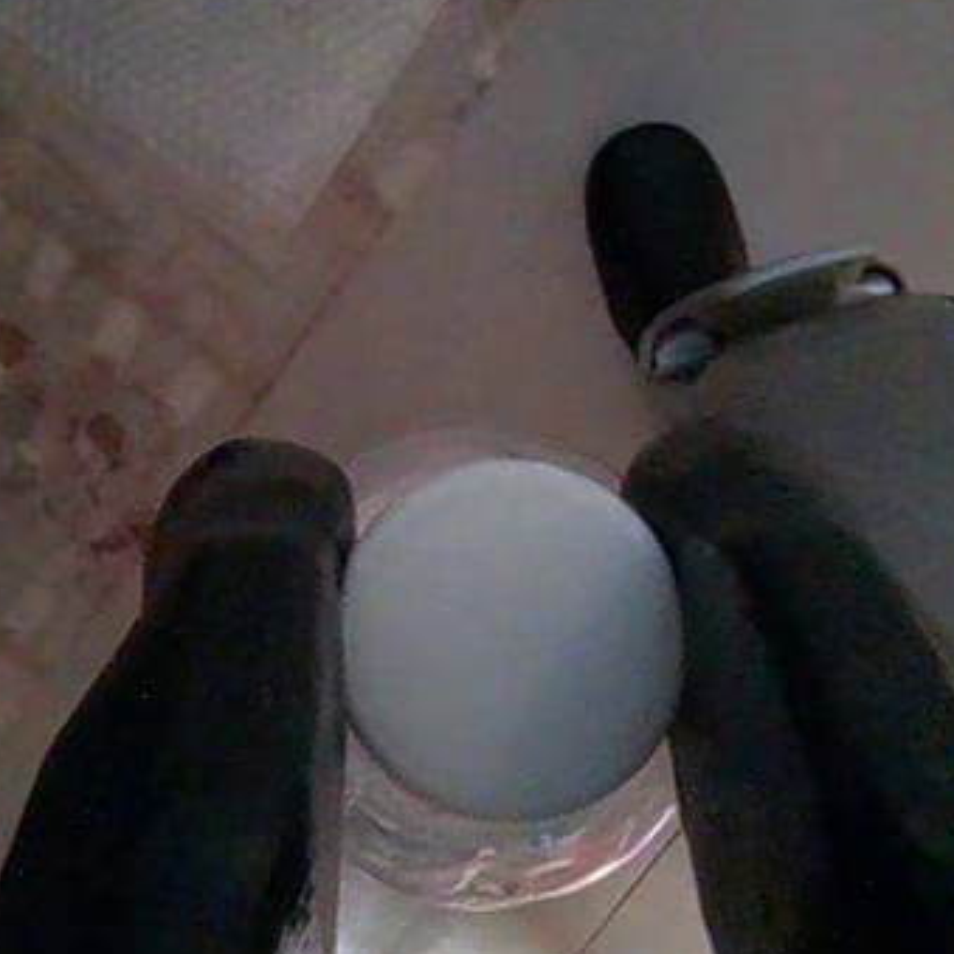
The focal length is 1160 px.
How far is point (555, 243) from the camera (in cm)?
59.6
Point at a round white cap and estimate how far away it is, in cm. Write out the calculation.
Position in the image: (507, 600)
Edges: (512, 462), (512, 817)
Apparent size = 817 − 462 = 355 px
Physical size ≈ 2.6 cm
Distance from the camera = focal length × physical size / apparent size = 1160 × 2.6 / 355 = 8.5 cm
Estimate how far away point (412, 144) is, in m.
0.59
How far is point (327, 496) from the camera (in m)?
0.09
